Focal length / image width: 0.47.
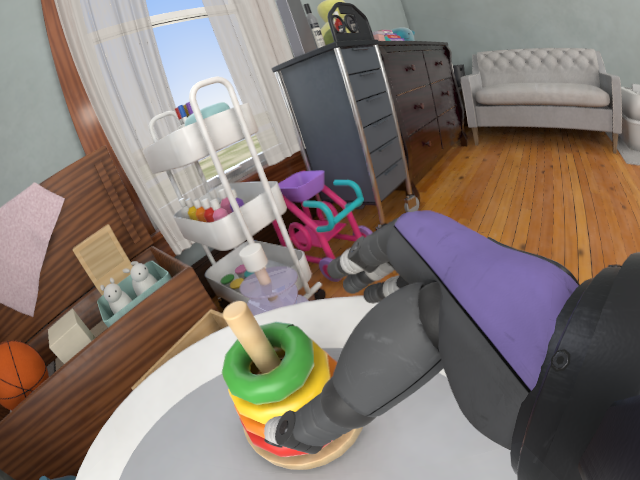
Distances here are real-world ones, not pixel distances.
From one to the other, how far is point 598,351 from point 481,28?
3.233m

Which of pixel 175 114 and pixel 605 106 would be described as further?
pixel 605 106

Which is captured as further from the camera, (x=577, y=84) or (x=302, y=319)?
(x=577, y=84)

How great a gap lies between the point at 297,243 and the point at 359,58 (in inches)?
31.89

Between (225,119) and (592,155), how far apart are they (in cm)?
231.0

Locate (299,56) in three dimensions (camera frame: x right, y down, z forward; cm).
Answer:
(-8.1, -72.4, 102.1)

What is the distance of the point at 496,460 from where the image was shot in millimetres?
155

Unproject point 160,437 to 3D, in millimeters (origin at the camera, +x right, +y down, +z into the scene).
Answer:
(-180, 223, 251)

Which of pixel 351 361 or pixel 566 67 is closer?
pixel 351 361

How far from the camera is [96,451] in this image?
9.20 inches

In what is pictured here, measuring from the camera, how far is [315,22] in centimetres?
105.2

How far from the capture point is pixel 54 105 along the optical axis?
0.711 meters

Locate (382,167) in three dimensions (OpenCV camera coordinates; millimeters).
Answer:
(262, -304, 1208)

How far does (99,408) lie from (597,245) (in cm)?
175.0

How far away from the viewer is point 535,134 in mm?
2039

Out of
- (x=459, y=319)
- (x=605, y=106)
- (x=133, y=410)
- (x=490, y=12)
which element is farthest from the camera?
(x=490, y=12)

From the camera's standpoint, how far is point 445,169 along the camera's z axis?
186.8 cm

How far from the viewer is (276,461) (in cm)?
20.0

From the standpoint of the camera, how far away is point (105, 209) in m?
0.858

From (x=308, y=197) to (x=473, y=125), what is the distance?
5.635ft

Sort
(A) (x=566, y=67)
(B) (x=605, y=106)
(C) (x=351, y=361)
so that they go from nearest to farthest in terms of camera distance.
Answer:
(C) (x=351, y=361)
(B) (x=605, y=106)
(A) (x=566, y=67)

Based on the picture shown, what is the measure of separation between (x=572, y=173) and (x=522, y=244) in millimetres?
892

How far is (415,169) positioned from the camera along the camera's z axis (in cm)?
151.8
